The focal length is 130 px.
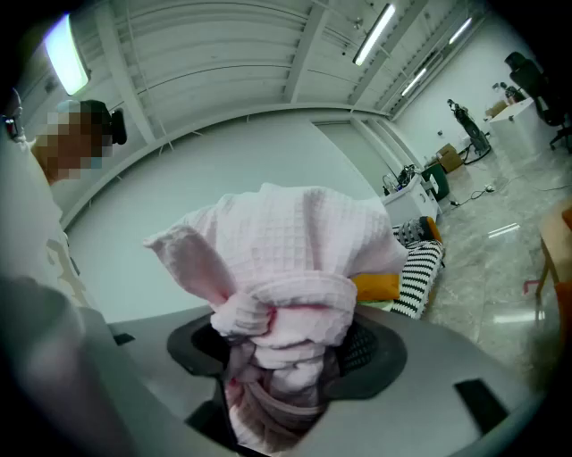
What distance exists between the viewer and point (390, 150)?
2.329m

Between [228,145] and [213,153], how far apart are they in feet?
0.618

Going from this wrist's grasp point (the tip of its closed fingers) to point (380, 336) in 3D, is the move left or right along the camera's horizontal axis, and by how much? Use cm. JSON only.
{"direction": "right", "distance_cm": 5.2}

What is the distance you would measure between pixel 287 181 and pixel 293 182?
0.065 meters

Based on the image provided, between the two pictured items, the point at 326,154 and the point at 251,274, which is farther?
the point at 326,154

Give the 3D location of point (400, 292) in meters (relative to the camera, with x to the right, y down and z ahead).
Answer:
(0.679, 0.369, 0.618)

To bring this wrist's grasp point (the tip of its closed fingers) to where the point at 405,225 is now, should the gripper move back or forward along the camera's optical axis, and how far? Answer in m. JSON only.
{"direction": "forward", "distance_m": 0.837}

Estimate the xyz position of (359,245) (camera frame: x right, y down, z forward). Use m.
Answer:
(0.043, 0.009, 0.073)

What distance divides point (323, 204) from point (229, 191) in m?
1.224

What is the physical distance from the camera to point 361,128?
2.347 meters

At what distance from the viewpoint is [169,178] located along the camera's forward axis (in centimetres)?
102.2

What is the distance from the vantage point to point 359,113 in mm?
2463

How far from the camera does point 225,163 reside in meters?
1.200

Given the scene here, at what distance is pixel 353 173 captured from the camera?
160.0cm

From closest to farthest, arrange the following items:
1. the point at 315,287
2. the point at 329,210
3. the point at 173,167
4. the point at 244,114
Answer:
the point at 315,287
the point at 329,210
the point at 173,167
the point at 244,114

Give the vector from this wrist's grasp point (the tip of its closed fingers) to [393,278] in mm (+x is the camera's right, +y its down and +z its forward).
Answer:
(558, 192, 459)

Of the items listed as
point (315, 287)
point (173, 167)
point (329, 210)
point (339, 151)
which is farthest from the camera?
point (339, 151)

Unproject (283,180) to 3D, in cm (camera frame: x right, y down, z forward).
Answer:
(-2.9, -49.7, 129.5)

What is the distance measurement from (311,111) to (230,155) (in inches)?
71.12

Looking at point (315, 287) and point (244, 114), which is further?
point (244, 114)

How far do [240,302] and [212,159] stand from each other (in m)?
1.546

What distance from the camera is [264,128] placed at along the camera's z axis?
1.478 m

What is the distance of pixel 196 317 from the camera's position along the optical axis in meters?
0.062

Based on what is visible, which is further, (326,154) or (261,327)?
(326,154)

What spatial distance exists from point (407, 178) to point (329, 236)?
2.038 meters

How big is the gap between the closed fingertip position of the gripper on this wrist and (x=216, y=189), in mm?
1251

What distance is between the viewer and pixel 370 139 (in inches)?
91.92
